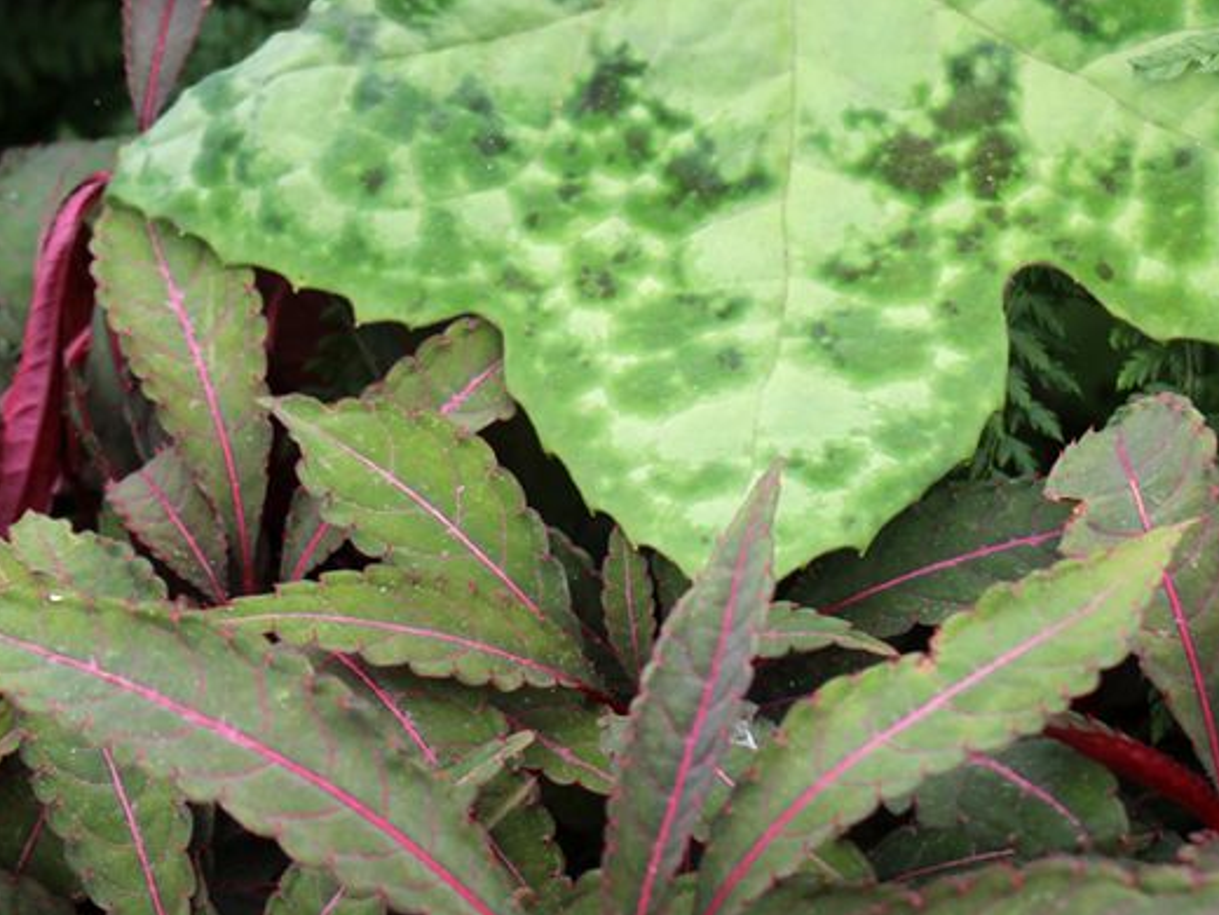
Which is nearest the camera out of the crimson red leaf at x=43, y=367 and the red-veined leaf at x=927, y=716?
The red-veined leaf
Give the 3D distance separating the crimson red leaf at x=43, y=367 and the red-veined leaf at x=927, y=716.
9.2 inches
